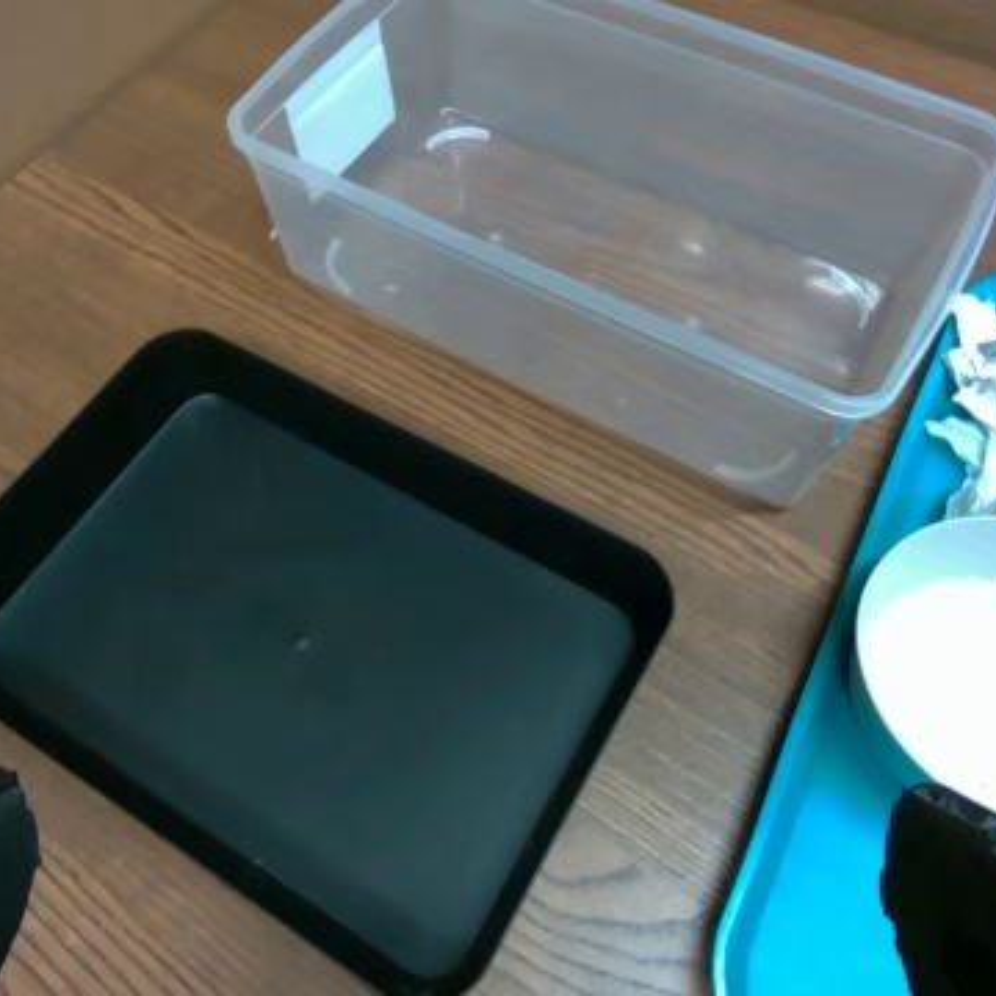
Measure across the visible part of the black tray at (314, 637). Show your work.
Real size ~ 27.2 cm
Edges: (1, 497), (570, 800)
Apparent size = sqrt((570 - 1)**2 + (800 - 497)**2) = 645 px
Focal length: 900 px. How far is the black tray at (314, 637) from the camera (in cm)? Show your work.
Depth = focal length * real size / apparent size = 900 * 27.2 / 645 = 38.0 cm
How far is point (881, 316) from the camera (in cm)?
46.1
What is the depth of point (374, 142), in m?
0.515
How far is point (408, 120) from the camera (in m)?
0.529
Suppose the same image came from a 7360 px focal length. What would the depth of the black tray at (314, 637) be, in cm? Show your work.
Depth = focal length * real size / apparent size = 7360 * 27.2 / 645 = 310.4 cm
